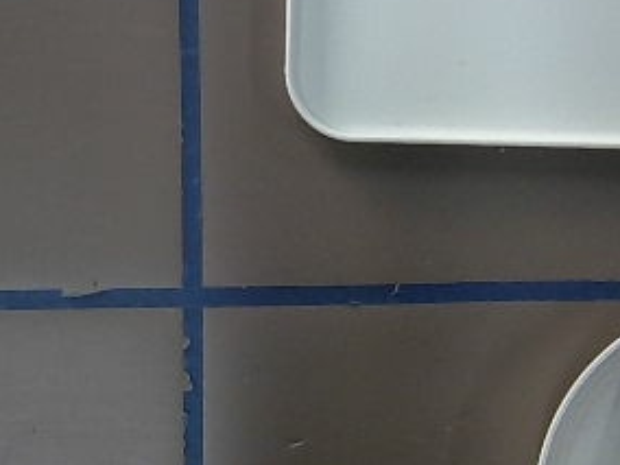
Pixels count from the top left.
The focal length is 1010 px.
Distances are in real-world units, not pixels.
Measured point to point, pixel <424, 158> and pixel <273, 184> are 7.6 cm apart.
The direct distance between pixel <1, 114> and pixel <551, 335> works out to 29.3 cm.
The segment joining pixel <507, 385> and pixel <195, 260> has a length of 16.7 cm.
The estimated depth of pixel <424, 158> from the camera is 50.6 cm.
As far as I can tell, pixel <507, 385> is 50.5 cm from the camera.
